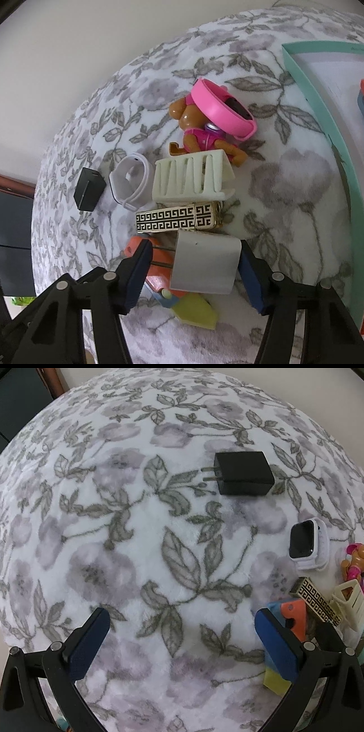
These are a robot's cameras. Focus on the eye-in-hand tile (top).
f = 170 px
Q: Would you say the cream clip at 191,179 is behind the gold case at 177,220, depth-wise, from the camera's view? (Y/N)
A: N
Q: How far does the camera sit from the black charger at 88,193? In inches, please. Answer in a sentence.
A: The camera sees the black charger at 88,193 at a depth of 8 in.
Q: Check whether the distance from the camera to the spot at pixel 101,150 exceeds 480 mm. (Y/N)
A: N
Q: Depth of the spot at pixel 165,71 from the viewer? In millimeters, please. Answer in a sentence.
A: The spot at pixel 165,71 has a depth from the camera of 229 mm.
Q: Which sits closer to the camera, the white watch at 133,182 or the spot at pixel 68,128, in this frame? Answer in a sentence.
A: When the white watch at 133,182 and the spot at pixel 68,128 are compared by distance to the camera, the closer is the white watch at 133,182.
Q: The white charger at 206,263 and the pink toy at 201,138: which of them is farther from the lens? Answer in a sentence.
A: When the white charger at 206,263 and the pink toy at 201,138 are compared by camera distance, the farther is the pink toy.
